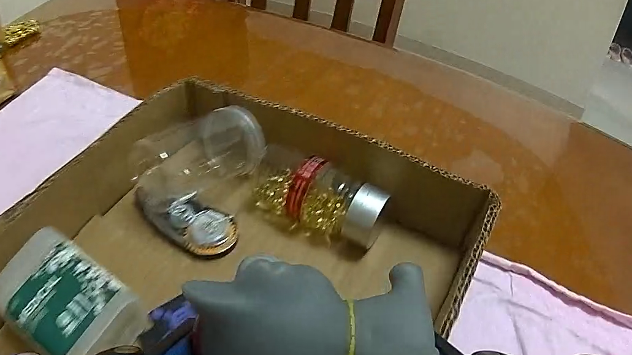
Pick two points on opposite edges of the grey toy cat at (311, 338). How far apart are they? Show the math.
True span ≈ 6.1 cm
Edge pixels: (195, 333), (435, 345)
Span in pixels = sqrt((435 - 195)^2 + (345 - 333)^2) = 240 px
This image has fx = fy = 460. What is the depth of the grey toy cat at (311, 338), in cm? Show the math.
Distance from the camera = focal length * true span / span in pixels = 460 * 6.1 / 240 = 11.7 cm
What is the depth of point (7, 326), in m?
0.250
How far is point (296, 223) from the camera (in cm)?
32.7
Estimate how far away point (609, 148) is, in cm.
44.7
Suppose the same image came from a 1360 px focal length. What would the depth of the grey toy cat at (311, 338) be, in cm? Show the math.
Distance from the camera = focal length * true span / span in pixels = 1360 * 6.1 / 240 = 34.6 cm
